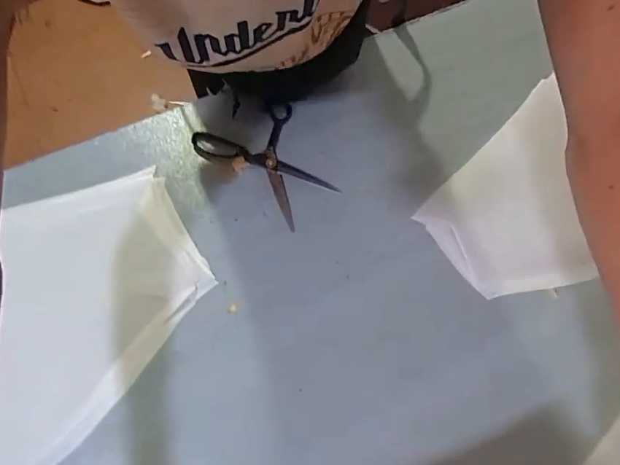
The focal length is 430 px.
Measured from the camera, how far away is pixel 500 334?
0.589 m

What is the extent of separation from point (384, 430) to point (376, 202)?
323 millimetres

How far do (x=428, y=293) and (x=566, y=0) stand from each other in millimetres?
417

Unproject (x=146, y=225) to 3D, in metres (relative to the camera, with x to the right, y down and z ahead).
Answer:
(-0.236, -0.010, 0.623)

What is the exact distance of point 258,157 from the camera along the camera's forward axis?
689 mm

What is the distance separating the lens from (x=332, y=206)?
662 millimetres

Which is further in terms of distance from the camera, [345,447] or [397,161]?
[397,161]

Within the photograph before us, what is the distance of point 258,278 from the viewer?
1.981 feet

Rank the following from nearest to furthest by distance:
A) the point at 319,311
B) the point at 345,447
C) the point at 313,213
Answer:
the point at 345,447 < the point at 319,311 < the point at 313,213

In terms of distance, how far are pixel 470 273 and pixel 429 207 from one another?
0.408ft

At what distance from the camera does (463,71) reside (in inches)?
30.09

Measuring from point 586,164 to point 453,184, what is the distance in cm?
38.3

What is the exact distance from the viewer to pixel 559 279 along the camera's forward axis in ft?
2.008

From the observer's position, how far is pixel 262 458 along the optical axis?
19.55 inches

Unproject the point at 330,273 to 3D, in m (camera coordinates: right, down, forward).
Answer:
(0.029, 0.059, 0.617)

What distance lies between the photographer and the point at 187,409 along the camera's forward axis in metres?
0.514

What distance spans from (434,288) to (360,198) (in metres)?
0.176

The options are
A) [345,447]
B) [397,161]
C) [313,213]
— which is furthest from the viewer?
[397,161]

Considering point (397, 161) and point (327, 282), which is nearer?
point (327, 282)

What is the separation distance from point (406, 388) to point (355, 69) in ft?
1.874

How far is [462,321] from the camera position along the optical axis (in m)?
0.596

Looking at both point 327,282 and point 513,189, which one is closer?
point 327,282

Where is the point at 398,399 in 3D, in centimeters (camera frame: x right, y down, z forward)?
(11.2, 21.2, 54.6)
